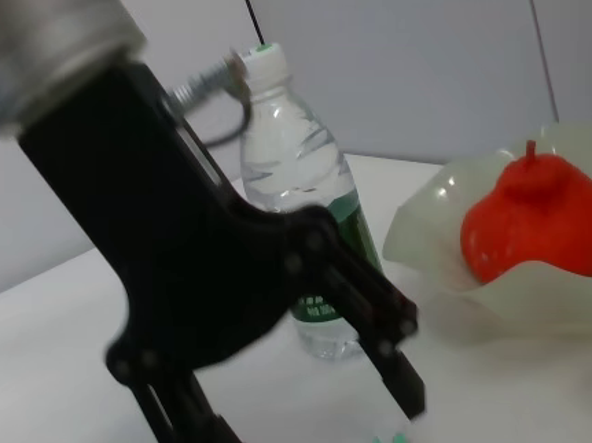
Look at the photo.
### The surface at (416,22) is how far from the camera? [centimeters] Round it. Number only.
70

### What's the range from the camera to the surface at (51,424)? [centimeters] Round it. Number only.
53

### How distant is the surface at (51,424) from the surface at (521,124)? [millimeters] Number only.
403

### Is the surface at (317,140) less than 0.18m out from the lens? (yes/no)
No.

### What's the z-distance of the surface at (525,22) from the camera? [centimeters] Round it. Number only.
59

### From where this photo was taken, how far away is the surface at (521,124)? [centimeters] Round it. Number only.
64

